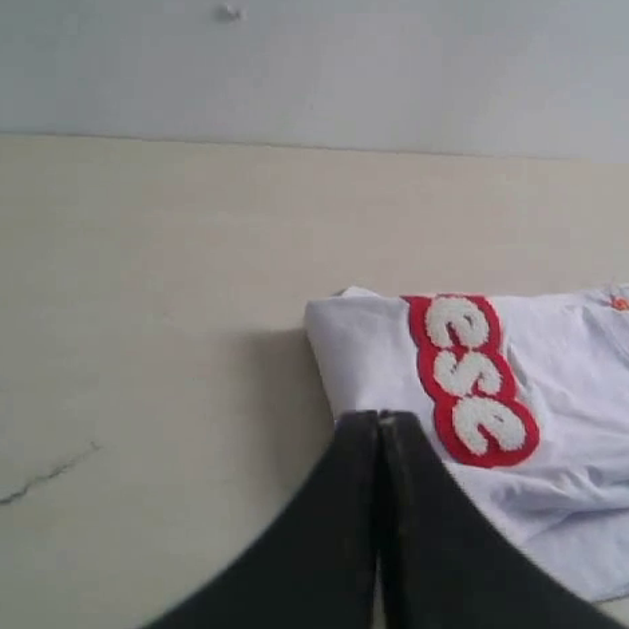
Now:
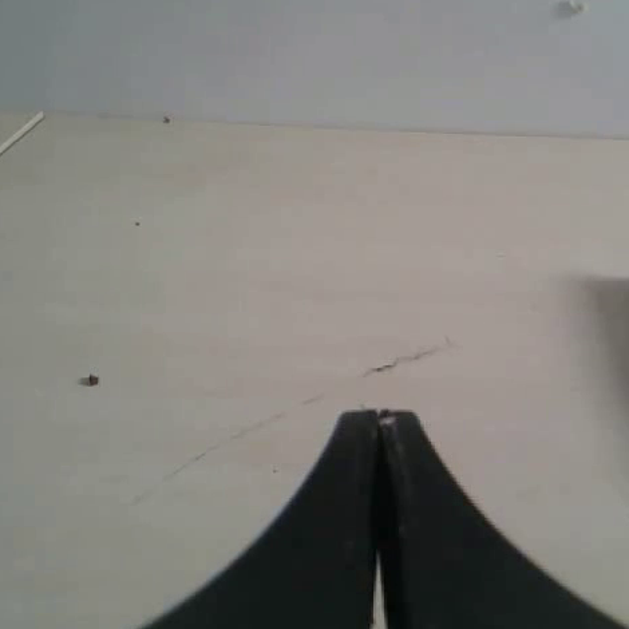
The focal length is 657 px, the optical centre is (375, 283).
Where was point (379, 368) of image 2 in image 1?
[3, 498]
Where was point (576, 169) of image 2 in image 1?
[247, 187]
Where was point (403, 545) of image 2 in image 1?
on the gripper
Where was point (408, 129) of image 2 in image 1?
[55, 131]
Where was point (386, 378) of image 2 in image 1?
[12, 510]
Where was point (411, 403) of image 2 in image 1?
[42, 541]
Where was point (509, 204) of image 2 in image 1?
[173, 238]
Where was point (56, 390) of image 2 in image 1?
out of view
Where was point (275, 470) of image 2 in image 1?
out of view
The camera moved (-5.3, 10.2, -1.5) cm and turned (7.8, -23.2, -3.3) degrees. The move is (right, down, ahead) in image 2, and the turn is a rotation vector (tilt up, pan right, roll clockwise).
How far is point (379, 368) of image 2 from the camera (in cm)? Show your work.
In image 1: (3, 498)
Lens distortion: small
With the camera's turn undone = (3, 498) rotated by (-7.8, 23.2, 3.3) degrees = (280, 554)
Disparity in y = 554 - 368 = 186 px
Pixels from centre = 554 - 283 = 271 px
Depth = (focal length * move down - pixels from centre * move ahead) / disparity = (657 * 10.2 - 271 * (-1.5)) / 186 = (6701.4 - (-406.5)) / 186 = 7107.9 / 186 = 38.2 cm
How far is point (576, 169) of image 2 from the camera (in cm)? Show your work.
In image 1: (247, 187)
Lens distortion: small
With the camera's turn undone = (247, 187) rotated by (-7.8, 23.2, 3.3) degrees = (520, 279)
Disparity in y = 279 - 169 = 110 px
Pixels from centre = 279 - 283 = -4 px
Depth = (focal length * move down - pixels from centre * move ahead) / disparity = (657 * 10.2 - (-4) * (-1.5)) / 110 = (6701.4 - 6) / 110 = 6695.4 / 110 = 60.9 cm
